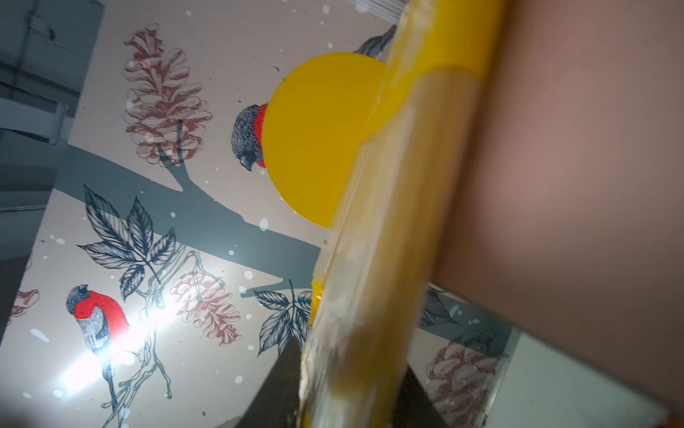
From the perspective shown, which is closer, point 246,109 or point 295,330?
point 246,109

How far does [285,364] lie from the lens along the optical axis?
3.05 inches

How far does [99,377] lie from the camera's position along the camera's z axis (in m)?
0.489

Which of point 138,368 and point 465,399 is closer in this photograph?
point 138,368

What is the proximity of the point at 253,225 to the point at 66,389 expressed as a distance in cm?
48.5

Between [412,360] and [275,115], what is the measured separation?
53.8 cm

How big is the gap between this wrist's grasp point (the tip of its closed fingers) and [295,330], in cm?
46.5

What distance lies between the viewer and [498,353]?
53.8 centimetres

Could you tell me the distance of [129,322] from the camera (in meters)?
0.488

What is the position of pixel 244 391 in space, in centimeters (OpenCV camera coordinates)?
(-20.5, 35.8, 51.2)

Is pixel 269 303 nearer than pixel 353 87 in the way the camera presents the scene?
No

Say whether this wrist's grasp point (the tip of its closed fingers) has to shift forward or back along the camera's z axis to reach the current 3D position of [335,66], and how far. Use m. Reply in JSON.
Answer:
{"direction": "forward", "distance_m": 0.188}

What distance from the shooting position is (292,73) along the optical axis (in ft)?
0.918

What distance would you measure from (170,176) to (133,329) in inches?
11.86

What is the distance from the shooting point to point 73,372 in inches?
19.05

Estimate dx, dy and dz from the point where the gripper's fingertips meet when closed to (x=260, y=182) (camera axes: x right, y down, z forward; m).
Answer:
(-0.162, -0.105, 0.391)

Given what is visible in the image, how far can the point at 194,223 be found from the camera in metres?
0.484

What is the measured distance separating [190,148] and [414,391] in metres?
0.539

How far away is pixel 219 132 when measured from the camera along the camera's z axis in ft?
1.555

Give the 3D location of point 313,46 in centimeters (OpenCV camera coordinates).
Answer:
(-5.2, -29.9, 46.8)

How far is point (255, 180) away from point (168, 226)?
0.194 m

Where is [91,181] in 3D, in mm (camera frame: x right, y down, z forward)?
(-484, -53, 465)

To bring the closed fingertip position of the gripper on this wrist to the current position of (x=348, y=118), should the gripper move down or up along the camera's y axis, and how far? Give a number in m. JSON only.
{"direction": "up", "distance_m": 0.152}

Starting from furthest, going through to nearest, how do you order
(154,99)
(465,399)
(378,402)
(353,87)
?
(465,399)
(154,99)
(353,87)
(378,402)

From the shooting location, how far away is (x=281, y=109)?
27.6 cm

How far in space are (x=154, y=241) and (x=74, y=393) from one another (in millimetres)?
330

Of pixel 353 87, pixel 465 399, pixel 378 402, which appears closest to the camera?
pixel 378 402
